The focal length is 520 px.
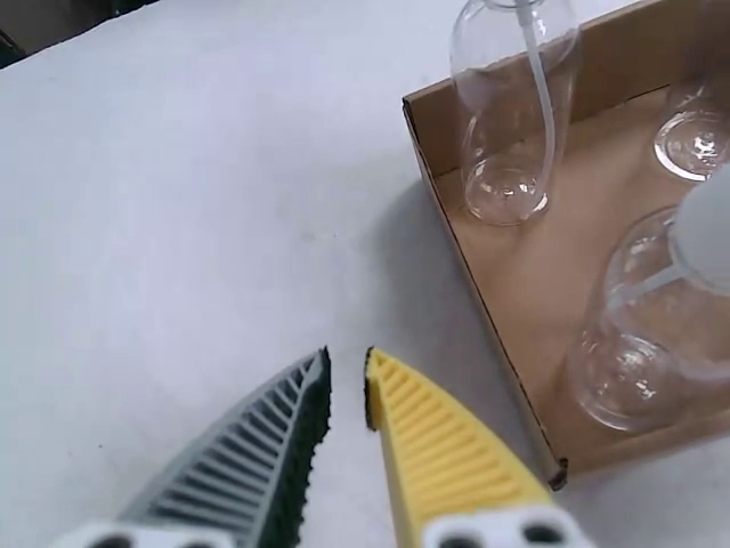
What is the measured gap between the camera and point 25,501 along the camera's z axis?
0.216m

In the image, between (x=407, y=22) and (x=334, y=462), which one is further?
(x=407, y=22)

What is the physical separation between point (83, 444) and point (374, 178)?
0.174 metres

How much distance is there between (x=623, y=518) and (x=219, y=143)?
0.794ft

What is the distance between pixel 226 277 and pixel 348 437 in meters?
0.094

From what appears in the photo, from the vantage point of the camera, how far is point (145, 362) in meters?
0.234

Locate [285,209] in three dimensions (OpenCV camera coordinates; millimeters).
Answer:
(-34, -28, 251)

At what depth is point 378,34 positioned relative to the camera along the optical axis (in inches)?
11.01

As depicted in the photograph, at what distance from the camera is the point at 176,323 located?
0.239 metres

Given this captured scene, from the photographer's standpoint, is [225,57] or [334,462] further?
[225,57]

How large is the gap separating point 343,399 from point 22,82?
0.914 ft

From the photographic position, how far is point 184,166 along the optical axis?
0.889 ft

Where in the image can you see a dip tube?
(540, 91)

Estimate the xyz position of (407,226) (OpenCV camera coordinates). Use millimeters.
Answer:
(24, -18, 238)

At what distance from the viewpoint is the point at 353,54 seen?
10.99 inches

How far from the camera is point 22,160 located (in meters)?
0.293

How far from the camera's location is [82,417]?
0.751ft
